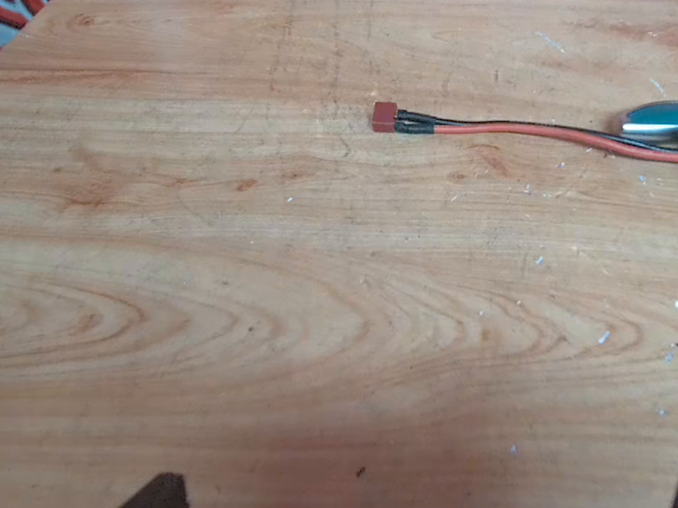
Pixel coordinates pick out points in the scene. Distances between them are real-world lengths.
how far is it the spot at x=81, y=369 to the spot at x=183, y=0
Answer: Approx. 9.8 inches.
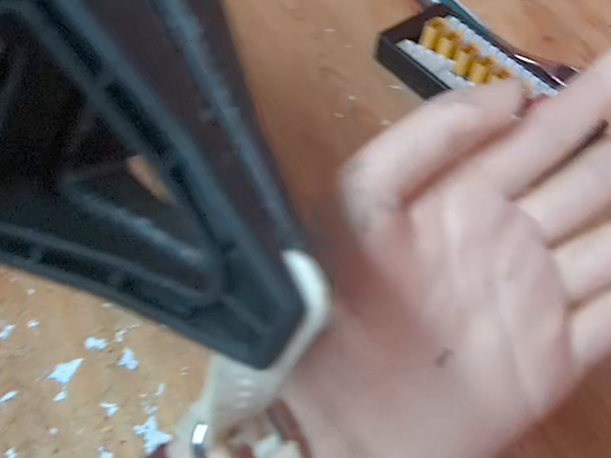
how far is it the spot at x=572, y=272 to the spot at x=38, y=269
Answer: Approx. 5.3 inches.
